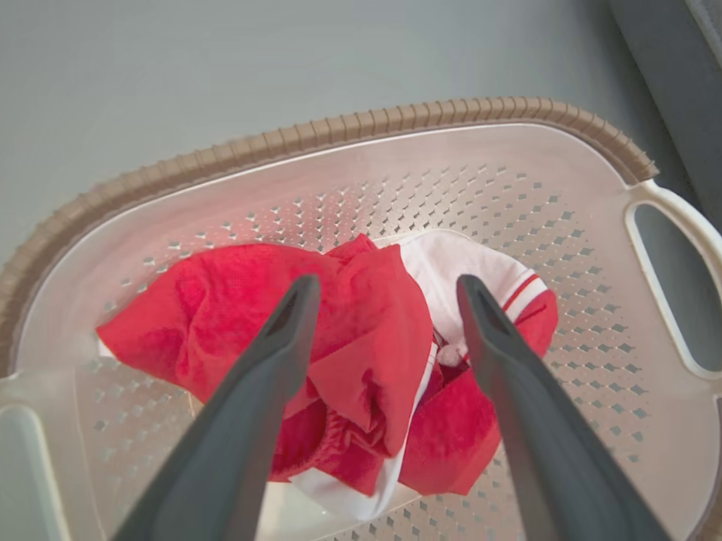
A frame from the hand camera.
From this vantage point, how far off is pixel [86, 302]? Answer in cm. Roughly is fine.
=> 15 cm
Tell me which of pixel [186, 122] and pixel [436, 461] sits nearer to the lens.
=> Pixel [436, 461]
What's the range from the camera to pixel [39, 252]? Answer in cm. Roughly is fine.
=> 13 cm
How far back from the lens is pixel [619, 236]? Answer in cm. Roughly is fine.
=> 19 cm
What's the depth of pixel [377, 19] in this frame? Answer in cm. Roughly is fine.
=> 35 cm
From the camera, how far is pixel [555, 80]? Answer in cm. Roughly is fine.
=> 36 cm
